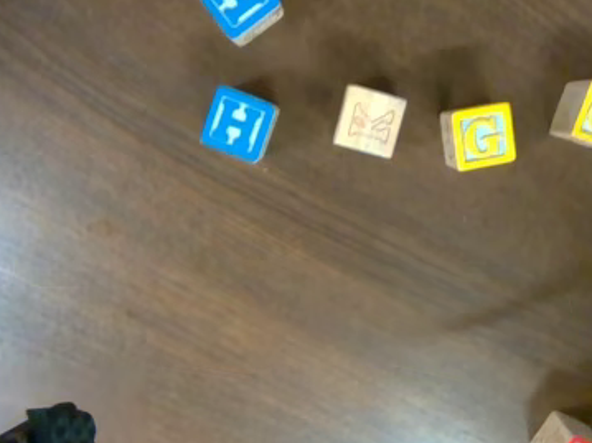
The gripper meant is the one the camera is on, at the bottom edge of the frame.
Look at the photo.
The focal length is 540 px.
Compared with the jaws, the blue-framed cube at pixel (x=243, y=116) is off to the left.
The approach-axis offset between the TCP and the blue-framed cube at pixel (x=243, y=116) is 19.4 cm.
